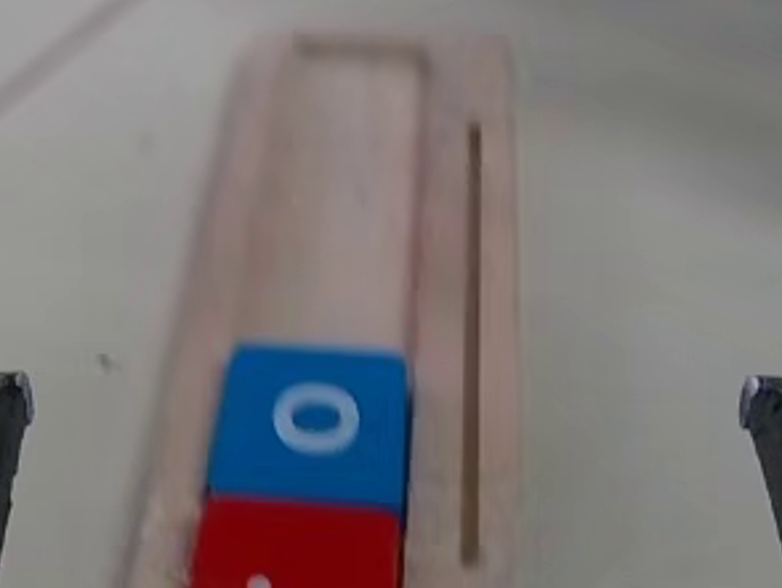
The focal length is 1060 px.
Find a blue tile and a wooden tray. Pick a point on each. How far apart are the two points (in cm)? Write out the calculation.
Blue tile: at (312, 427), depth ~ 16.5 cm
Wooden tray: at (360, 224), depth ~ 20.4 cm
Offset across the image ~ 3.7 cm
Depth offset = 20.4 - 16.5 = 3.9 cm
Total distance = sqrt(offset across the image**2 + depth offset**2) = sqrt(3.7**2 + 3.9**2) = 5.4 cm
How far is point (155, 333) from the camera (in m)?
0.187
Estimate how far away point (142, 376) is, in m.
0.180
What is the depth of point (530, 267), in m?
0.196
